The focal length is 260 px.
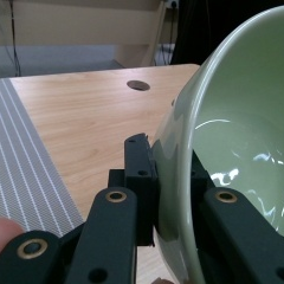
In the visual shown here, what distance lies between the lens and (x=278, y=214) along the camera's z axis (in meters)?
0.17

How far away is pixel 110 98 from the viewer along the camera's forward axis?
471 millimetres

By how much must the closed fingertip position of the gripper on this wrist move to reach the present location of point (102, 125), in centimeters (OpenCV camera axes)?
(-6.7, -3.2, 28.1)

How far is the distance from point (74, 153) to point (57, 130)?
5.5 centimetres

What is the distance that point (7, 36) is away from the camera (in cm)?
137.1

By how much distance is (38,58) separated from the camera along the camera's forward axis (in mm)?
2021

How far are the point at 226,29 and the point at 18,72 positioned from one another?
124.4cm

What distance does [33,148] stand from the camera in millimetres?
325

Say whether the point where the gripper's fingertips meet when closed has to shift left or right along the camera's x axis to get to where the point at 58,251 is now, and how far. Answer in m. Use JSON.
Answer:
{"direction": "left", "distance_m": 0.024}

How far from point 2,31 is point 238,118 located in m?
1.55

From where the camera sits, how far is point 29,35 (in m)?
1.42

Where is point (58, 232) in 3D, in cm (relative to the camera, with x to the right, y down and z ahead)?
(-7.9, 8.6, 24.0)

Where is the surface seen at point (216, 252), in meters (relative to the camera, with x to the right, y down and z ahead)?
(0.019, 0.029, 0.068)

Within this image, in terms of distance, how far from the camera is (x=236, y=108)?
16.5 centimetres

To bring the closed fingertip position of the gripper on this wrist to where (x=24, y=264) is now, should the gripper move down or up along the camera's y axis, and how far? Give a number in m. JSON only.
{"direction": "down", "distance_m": 0.018}

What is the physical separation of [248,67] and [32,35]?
1559 mm

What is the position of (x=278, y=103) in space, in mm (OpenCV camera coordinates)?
(87, -24, 165)

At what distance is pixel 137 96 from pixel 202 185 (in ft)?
1.41

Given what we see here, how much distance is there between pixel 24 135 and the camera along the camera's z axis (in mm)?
343

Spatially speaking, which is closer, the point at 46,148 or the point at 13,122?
the point at 46,148

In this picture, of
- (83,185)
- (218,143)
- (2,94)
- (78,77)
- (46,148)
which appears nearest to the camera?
(218,143)

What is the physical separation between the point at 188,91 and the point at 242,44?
50 millimetres

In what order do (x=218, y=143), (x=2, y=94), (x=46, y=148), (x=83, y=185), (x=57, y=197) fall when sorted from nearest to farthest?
(x=218, y=143)
(x=57, y=197)
(x=83, y=185)
(x=46, y=148)
(x=2, y=94)

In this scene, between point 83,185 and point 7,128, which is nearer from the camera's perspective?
point 83,185

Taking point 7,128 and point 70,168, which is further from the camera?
point 7,128

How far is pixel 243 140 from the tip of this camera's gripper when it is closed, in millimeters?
81

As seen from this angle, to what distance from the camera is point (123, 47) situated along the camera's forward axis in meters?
2.28
